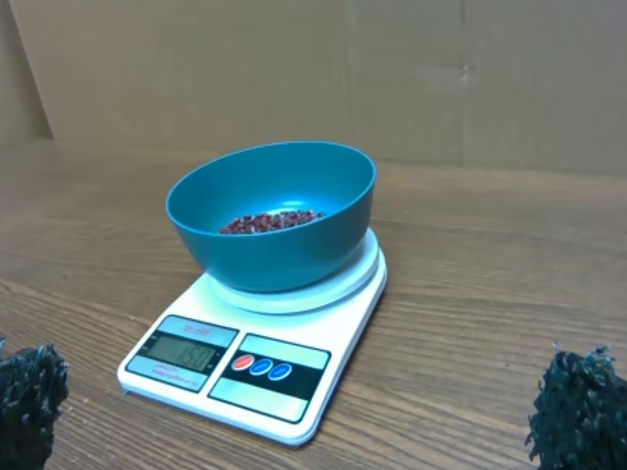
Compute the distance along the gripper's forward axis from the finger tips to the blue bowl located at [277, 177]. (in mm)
365 mm.
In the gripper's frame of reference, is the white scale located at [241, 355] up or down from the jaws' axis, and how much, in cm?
Down 17.2 cm.
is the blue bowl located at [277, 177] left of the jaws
Yes.
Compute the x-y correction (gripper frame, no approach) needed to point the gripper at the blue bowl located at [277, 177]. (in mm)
Left 30 mm, then down 109 mm.
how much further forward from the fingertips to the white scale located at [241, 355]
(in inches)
7.6 in.
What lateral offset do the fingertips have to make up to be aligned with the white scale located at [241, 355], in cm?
Left 4.6 cm.
